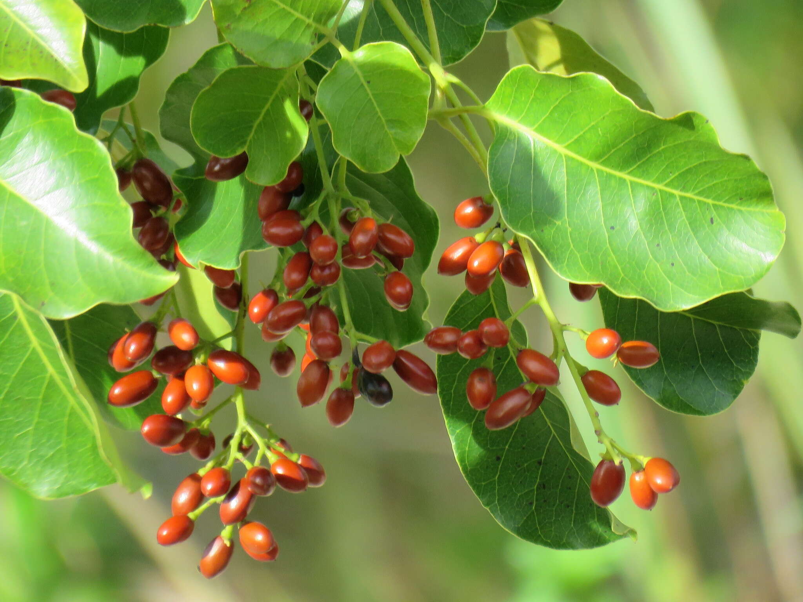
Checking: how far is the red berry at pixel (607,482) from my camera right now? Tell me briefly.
23.2 centimeters or so.
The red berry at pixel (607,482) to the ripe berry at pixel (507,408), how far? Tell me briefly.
~2.8 centimeters
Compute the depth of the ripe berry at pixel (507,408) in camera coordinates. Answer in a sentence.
I'd estimate 23.4 centimeters.
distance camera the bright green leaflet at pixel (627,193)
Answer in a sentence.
The bright green leaflet at pixel (627,193) sits about 22.0 centimeters away.
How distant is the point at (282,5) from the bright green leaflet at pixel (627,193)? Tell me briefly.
Just about 8.4 centimeters.
